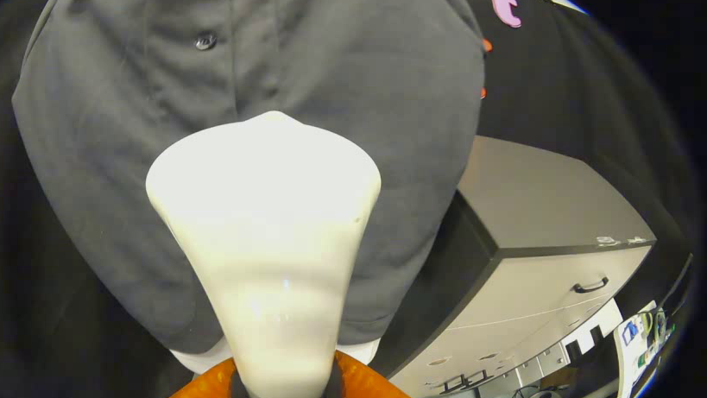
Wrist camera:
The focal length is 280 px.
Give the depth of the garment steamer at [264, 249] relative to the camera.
104 mm
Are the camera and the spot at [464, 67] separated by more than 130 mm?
yes
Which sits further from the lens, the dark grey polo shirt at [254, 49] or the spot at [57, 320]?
the spot at [57, 320]
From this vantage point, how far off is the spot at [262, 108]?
192 mm
